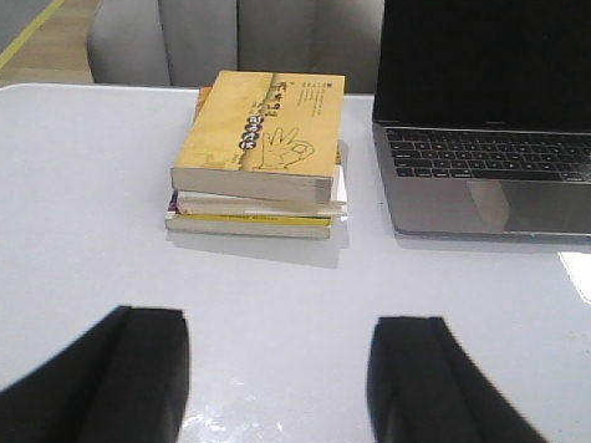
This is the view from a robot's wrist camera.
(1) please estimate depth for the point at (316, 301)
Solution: About 50.2 cm from the camera.
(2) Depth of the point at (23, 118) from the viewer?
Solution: Roughly 71.4 cm.
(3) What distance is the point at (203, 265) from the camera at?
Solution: Its depth is about 53.0 cm.
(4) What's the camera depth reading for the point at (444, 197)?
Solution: Somewhere near 61.3 cm.
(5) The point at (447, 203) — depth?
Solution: Depth: 60.6 cm.
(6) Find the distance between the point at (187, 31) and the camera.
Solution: 100.9 cm from the camera.
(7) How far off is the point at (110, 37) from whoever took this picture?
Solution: About 91.2 cm from the camera.
